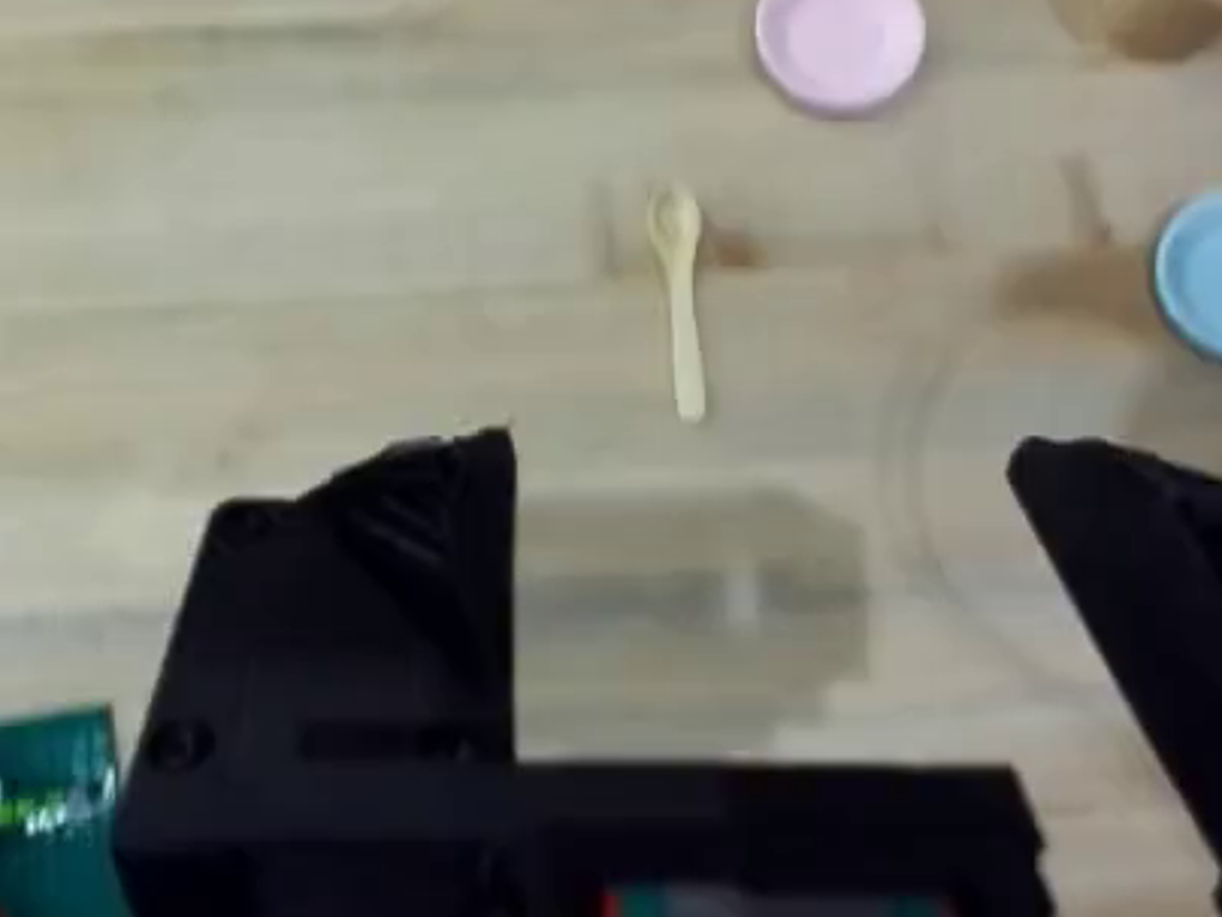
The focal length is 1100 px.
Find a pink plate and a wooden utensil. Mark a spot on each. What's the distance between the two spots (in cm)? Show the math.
Pink plate: at (839, 13), depth ≈ 52.2 cm
Wooden utensil: at (669, 207), depth ≈ 51.2 cm
Difference across the image ≈ 12.4 cm
Depth difference = 52.2 − 51.2 = 1.0 cm
Straight-line distance = √(difference across the image² + depth difference²) = √(12.4² + 1.0²) = 12.4 cm
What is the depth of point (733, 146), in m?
0.518
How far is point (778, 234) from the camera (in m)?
0.511
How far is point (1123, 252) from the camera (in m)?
0.509
